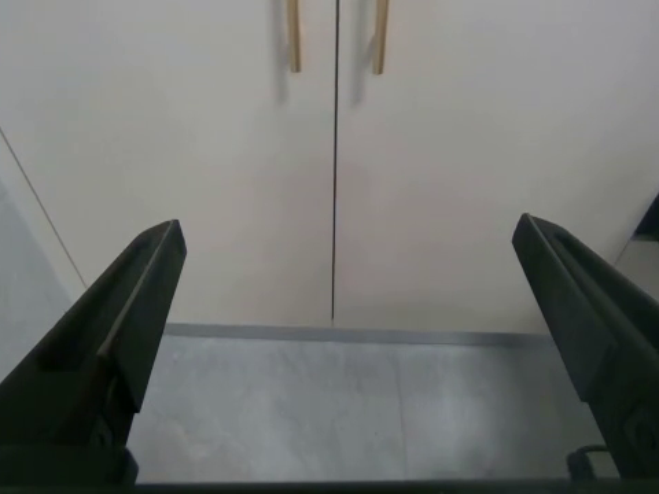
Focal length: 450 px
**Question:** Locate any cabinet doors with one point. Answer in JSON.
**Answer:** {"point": [335, 139]}

